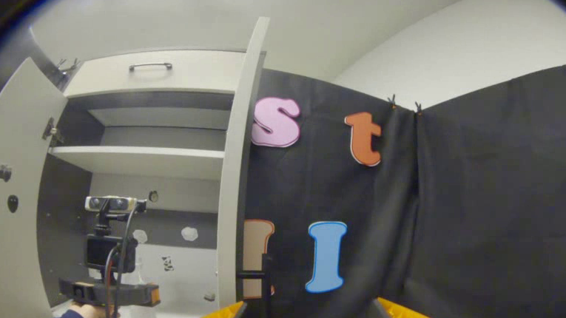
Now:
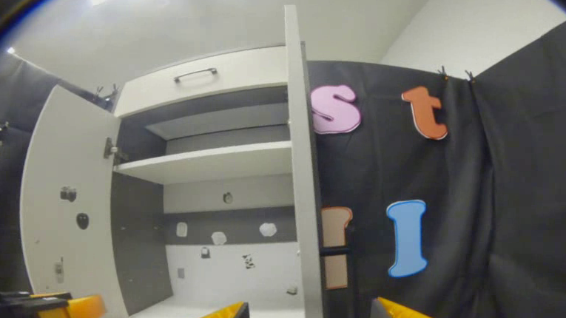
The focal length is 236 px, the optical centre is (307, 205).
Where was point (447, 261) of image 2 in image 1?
[362, 281]
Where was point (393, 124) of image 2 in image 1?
[330, 145]
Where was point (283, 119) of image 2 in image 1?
[222, 126]
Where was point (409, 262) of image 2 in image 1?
[326, 279]
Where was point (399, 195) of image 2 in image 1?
[322, 215]
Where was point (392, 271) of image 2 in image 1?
[308, 287]
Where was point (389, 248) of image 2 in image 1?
[307, 264]
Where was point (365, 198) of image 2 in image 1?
[289, 214]
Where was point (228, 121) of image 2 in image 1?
[170, 118]
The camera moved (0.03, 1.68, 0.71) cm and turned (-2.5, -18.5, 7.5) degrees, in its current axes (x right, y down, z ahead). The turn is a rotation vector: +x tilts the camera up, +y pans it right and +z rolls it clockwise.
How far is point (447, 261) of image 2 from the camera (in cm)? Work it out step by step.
Same point in image 1: (362, 281)
Lens distortion: too large to triangulate
Depth ≈ 67.7 cm
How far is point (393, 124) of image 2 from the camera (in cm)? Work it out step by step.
Same point in image 1: (330, 145)
Lens distortion: too large to triangulate
Depth ≈ 75.8 cm
